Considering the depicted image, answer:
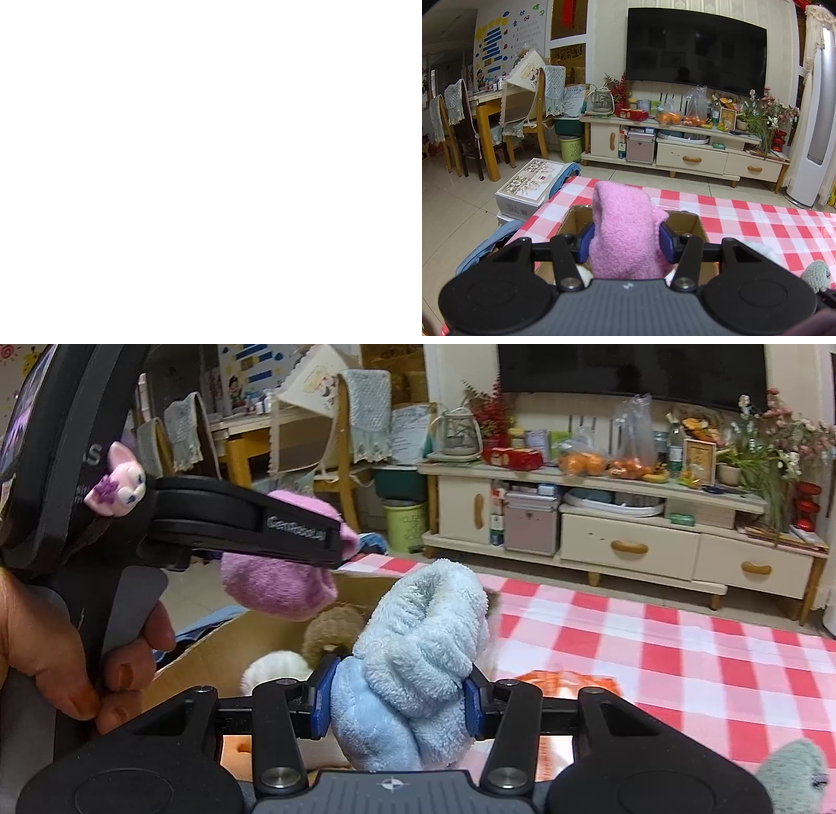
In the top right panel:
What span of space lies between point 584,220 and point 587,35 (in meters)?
1.713

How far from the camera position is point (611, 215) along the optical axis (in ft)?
0.406

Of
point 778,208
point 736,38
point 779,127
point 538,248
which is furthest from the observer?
point 779,127

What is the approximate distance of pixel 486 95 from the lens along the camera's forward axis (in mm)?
1041

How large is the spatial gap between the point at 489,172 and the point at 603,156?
39.02 inches

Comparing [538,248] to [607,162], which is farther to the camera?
[607,162]

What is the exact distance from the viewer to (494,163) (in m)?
1.315

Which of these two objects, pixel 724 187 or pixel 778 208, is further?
pixel 724 187

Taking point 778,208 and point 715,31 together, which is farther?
point 715,31

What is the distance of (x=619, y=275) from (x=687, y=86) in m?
1.594

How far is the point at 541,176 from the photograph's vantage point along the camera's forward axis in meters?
0.582

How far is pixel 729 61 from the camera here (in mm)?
1141

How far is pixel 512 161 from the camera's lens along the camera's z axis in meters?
1.563

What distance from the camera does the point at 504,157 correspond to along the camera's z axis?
5.494ft

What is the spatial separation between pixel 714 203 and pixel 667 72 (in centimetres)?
124.3

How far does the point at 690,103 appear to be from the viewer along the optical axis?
130.8 centimetres

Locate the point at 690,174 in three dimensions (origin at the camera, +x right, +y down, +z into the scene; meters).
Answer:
(0.508, -0.064, 1.533)

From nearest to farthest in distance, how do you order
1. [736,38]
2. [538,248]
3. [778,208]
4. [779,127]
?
[538,248], [778,208], [736,38], [779,127]

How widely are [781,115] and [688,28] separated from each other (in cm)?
101.2

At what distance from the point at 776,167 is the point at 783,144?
0.317 meters

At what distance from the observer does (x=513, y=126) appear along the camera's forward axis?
1352mm

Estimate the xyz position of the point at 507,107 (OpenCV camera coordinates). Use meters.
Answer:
(-0.911, -0.563, 1.173)

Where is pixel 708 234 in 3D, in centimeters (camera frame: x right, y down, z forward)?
(17.7, 11.7, 38.9)
